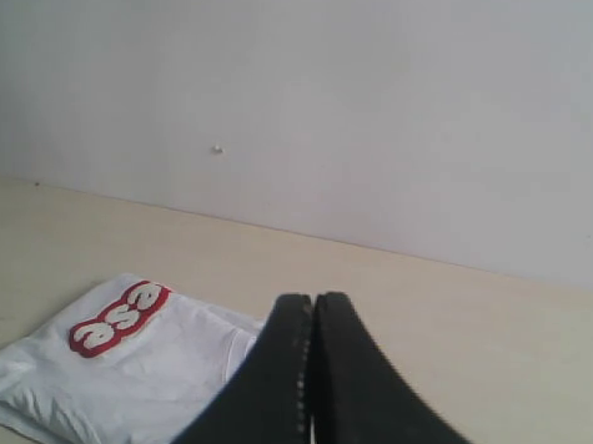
Q1. I want to know how far the red logo at (x=117, y=318) is from the camera. Give it in metres. A rough figure will do.
A1. 0.72 m

Q2. Compare the spot at (x=266, y=263) with the T-shirt at (x=125, y=372): which one is closer to the camera?
A2. the T-shirt at (x=125, y=372)

Q3. Could you estimate how far the spot at (x=501, y=347) is from the camera (metres)? A rough figure will do.
A3. 0.73 m

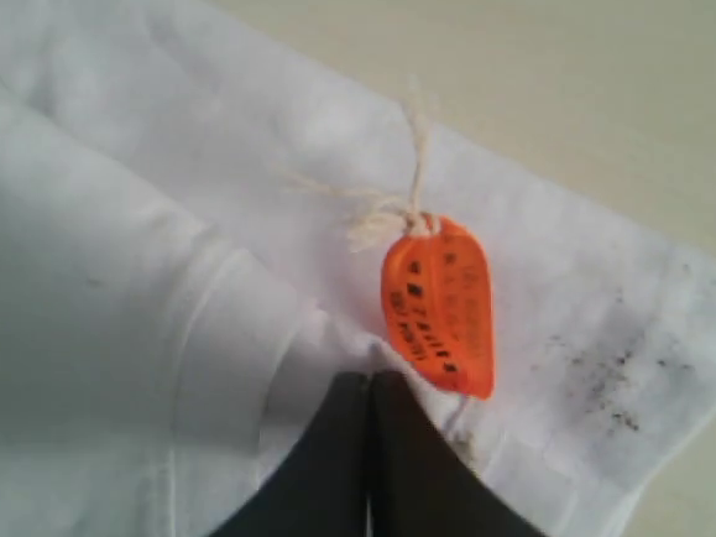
Q4. I want to know how far the orange tag at (x=438, y=302) is from the camera. Give it in metres. A rough figure will do.
A4. 0.12 m

Q5. Compare the spot at (x=455, y=74) with the spot at (x=475, y=527): which one is closer to the camera?
A5. the spot at (x=475, y=527)

Q6. Could you estimate how far the spot at (x=404, y=519) is from the camera (metres)? A rough figure will do.
A6. 0.07 m

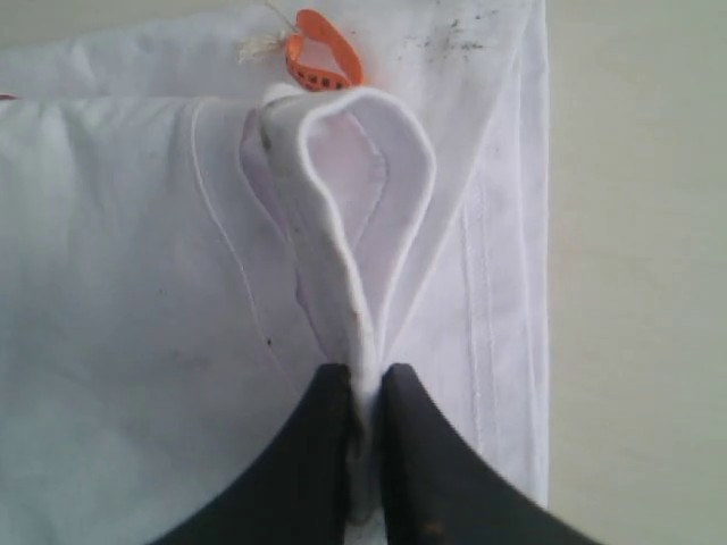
Q7. I want to know how far the spot at (x=715, y=293) is from the camera. Give it in metres. A rough figure will do.
A7. 0.17 m

Q8. Could you estimate how far the small orange neck tag at (x=324, y=55) is from the camera (metres)? A rough figure will do.
A8. 0.19 m

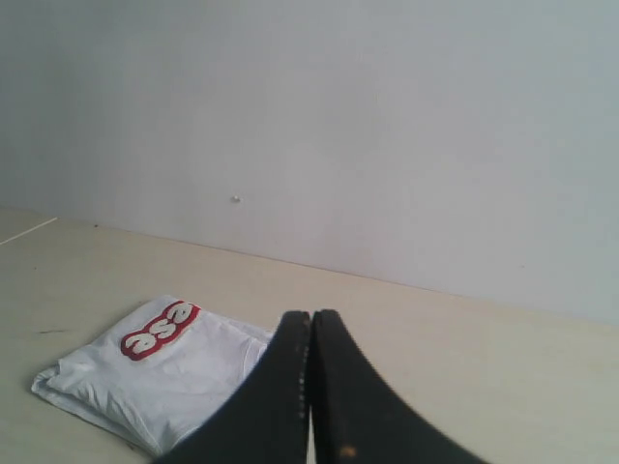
Q9. I want to know how far the spot at (x=205, y=19) is from the camera. Give it in metres. A rough figure will do.
A9. 0.74 m

Q10. Could you estimate how far the white T-shirt at (x=155, y=371) is from the camera (metres)? A rough figure will do.
A10. 0.64 m

